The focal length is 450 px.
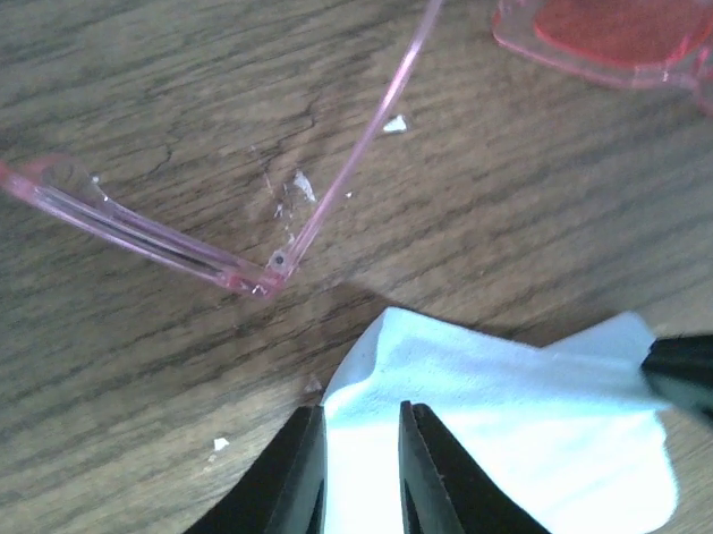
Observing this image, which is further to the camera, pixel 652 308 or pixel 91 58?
pixel 652 308

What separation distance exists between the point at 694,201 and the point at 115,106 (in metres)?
0.207

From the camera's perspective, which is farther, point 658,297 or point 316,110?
point 658,297

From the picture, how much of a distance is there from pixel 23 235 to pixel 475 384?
143 millimetres

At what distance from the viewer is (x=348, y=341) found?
0.146 m

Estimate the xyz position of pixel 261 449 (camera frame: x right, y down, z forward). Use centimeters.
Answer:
(-3.0, 5.8, 14.1)

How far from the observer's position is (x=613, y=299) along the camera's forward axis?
0.164 meters

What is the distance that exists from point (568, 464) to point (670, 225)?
0.099 meters

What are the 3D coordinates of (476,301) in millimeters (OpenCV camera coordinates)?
(42, 12, 154)

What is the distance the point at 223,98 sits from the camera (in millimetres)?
137

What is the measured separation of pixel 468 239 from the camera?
15.3cm

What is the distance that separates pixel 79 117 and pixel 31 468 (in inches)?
4.08

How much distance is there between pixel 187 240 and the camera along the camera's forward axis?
136mm

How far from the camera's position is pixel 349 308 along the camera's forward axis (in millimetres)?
146

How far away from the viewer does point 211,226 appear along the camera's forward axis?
137 mm

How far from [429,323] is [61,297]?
4.45 inches

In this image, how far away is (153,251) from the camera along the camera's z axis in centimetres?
13.4

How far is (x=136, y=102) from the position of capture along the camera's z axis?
13.2 cm

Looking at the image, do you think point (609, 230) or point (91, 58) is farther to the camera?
point (609, 230)

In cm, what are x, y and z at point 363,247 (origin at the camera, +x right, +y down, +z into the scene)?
(0.2, -0.6, 14.6)

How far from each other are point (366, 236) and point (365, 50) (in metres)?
0.061
